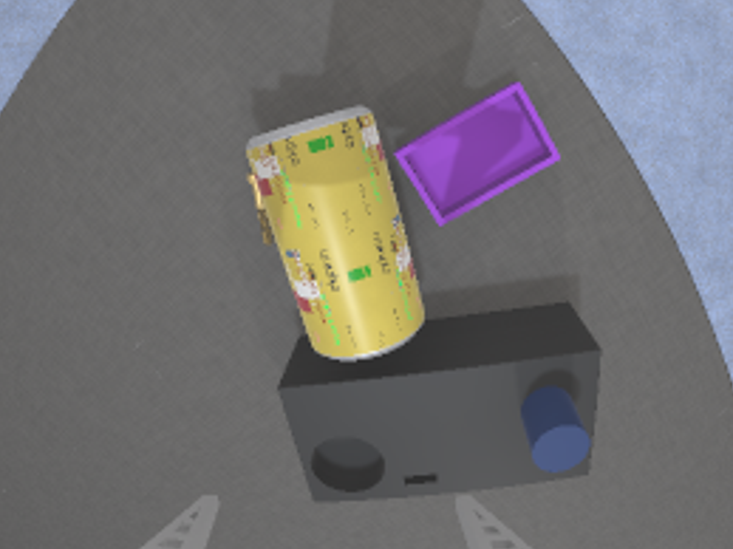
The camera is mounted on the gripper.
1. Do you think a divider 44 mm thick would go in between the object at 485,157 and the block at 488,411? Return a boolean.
True
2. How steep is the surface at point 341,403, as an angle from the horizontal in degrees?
0
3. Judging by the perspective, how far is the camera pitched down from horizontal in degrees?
69
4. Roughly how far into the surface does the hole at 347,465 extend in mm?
19
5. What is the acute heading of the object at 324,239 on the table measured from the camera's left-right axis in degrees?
75
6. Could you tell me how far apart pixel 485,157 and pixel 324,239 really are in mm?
108
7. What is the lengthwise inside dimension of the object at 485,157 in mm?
70
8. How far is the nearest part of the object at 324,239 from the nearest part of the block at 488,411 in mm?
10
